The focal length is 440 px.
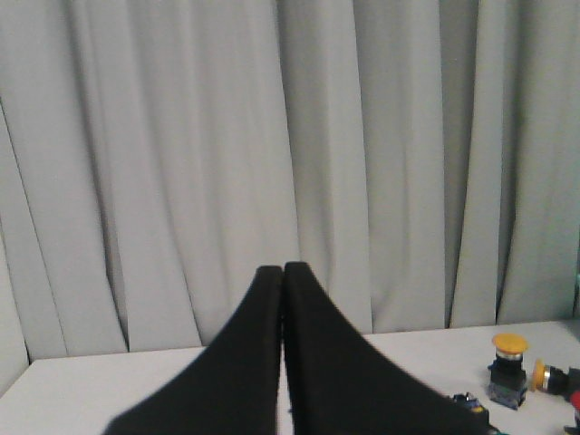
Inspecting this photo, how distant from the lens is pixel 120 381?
62.9cm

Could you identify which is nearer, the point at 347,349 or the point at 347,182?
the point at 347,349

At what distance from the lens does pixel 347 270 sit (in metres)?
0.673

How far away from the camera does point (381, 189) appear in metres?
0.659

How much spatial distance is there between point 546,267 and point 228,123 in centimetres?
52.6

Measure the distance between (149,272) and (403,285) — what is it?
0.385m

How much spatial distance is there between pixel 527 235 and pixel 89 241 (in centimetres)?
64.4

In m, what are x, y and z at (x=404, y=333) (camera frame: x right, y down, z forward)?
(0.184, 0.220, 0.720)

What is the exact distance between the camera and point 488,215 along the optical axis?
0.656 m

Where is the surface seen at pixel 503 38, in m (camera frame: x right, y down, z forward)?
(0.283, -0.211, 0.595)

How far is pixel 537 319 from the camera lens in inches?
28.15

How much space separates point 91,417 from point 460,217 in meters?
0.574

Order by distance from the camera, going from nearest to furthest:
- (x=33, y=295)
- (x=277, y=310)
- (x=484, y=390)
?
1. (x=277, y=310)
2. (x=484, y=390)
3. (x=33, y=295)

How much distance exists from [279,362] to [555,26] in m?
0.662

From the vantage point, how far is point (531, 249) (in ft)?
2.221

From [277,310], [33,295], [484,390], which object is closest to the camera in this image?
[277,310]

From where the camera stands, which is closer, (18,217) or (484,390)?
(484,390)

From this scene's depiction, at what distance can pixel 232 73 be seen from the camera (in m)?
0.596

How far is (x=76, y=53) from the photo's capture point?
59.5cm

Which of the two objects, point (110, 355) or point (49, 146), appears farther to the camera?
point (110, 355)

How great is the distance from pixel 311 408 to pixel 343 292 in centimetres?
63.6

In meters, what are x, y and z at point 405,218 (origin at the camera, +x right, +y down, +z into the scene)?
(0.172, 0.032, 0.663)

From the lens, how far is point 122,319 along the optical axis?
2.242 ft
